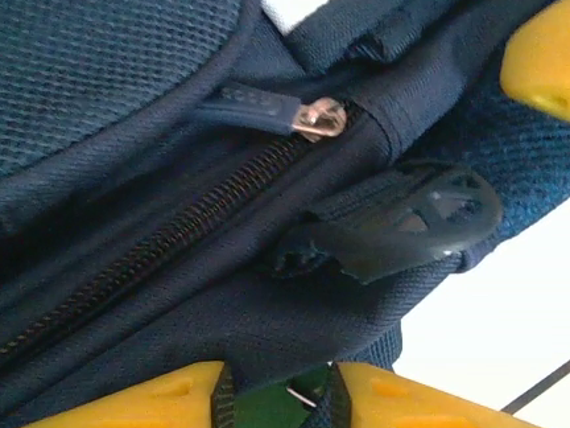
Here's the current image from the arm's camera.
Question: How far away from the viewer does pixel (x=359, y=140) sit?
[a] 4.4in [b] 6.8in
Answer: a

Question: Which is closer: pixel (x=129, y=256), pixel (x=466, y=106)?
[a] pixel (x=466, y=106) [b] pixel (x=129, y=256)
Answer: b

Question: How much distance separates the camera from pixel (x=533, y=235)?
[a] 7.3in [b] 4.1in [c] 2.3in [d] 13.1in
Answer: a

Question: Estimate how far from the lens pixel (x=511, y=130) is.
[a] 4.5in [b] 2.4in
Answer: a

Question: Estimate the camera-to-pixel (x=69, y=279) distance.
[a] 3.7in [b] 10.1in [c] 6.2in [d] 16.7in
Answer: a

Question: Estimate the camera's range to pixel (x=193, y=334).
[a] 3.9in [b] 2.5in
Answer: a

